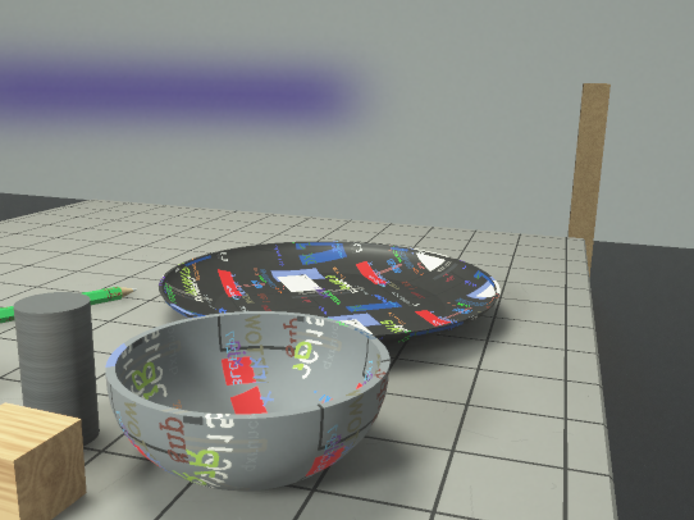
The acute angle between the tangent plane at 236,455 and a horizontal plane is 75°.
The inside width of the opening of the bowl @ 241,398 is 111mm.
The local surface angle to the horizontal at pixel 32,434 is 0°.
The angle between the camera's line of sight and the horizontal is 14°.
